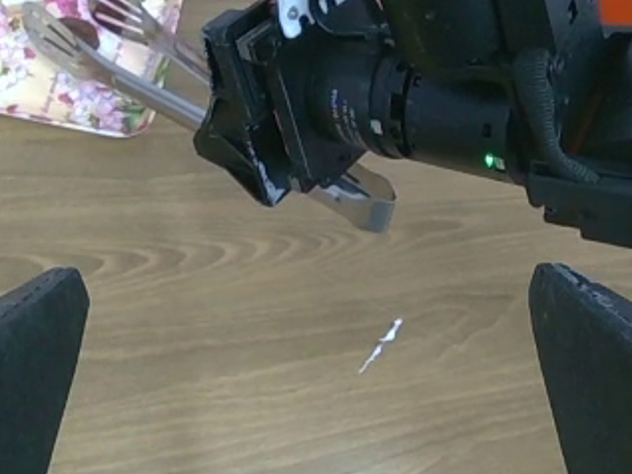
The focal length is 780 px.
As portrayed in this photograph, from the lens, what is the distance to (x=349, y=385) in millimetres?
497

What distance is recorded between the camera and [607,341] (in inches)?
4.42

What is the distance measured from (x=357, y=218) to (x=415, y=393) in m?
0.147

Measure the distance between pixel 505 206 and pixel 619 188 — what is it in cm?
31.7

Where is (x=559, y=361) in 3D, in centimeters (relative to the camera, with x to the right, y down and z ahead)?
(4.2, 2.1, 13.5)

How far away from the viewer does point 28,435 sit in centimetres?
12.3

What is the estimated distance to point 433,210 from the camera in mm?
559

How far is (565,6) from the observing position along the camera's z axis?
260mm

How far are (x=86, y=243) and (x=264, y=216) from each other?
0.116 metres

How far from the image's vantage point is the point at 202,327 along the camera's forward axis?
1.591 feet

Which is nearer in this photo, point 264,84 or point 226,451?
point 264,84

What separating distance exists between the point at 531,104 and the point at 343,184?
15.0 cm

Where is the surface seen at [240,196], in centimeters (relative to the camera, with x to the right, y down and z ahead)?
(-5.1, -2.8, 52.2)

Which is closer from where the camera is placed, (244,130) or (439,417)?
(244,130)

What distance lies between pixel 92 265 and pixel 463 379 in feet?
0.818

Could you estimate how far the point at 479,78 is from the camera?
0.285 meters

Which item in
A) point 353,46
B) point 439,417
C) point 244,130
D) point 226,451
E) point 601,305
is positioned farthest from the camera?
point 439,417

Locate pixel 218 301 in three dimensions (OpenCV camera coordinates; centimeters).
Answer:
(-6.1, 4.0, 49.3)

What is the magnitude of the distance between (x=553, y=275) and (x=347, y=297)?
0.381 metres

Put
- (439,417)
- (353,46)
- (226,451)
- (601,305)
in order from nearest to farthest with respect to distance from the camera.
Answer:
(601,305) < (353,46) < (226,451) < (439,417)

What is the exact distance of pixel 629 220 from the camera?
10.50 inches

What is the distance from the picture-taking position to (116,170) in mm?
505

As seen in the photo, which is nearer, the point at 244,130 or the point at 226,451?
the point at 244,130
